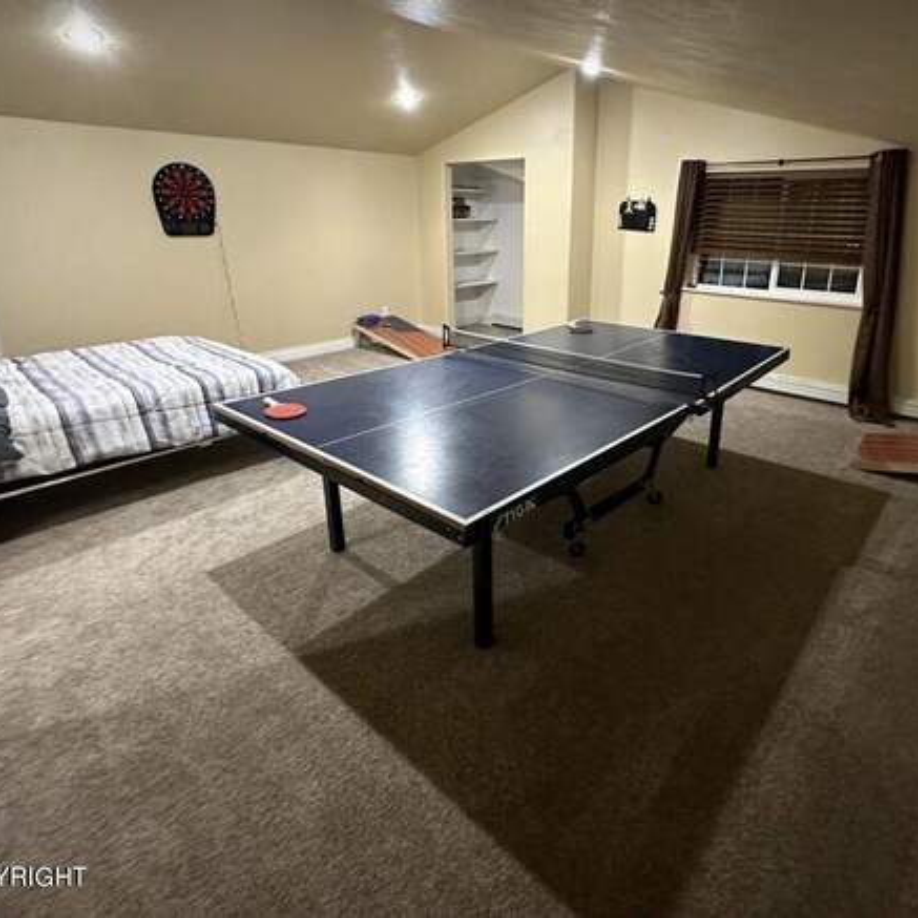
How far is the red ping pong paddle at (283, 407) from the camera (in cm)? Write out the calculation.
Edge pixels: (264, 405), (307, 413)
Physical size ~ 16.5 cm
Size in pixels = sqrt((307 - 264)**2 + (413 - 405)**2) = 44 px
Focal length ~ 610 px
Distance = focal length * physical size / size in pixels = 610 * 16.5 / 44 = 228.8 cm
